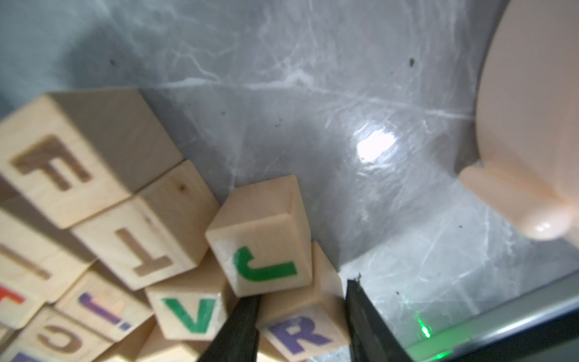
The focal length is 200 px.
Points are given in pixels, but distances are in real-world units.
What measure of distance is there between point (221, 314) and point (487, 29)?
0.132 metres

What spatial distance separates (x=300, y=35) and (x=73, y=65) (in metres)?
0.083

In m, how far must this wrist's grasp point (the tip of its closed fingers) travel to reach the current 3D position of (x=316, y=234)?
0.027

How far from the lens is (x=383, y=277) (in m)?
0.110

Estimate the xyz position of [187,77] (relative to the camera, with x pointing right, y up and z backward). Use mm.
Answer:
(-40, 34, -74)

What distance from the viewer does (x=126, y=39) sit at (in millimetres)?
70

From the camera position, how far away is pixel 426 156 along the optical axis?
3.28 inches

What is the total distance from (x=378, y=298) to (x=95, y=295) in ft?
0.431

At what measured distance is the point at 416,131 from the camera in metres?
0.080

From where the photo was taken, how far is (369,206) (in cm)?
9.3

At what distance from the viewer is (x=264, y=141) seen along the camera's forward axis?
8.2 centimetres

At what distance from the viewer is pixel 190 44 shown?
0.070 metres

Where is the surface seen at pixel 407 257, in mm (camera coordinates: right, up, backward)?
(57, -38, -104)

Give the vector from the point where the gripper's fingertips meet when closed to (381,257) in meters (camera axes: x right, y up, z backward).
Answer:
(0.044, 0.012, -0.009)

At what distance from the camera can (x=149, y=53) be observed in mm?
71

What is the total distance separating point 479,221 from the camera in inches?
3.73

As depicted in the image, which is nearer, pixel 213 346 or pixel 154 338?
pixel 213 346

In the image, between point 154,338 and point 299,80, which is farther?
point 154,338

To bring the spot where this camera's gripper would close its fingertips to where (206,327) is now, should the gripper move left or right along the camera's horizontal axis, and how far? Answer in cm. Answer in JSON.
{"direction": "left", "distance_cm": 3.7}

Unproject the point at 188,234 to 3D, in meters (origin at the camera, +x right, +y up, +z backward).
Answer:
(-0.037, -0.018, -0.070)

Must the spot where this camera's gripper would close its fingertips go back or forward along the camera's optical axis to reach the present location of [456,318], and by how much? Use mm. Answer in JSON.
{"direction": "forward", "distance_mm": 26}

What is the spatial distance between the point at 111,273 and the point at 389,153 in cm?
11.6

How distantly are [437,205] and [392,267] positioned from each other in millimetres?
38

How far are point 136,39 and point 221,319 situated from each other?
10.0cm
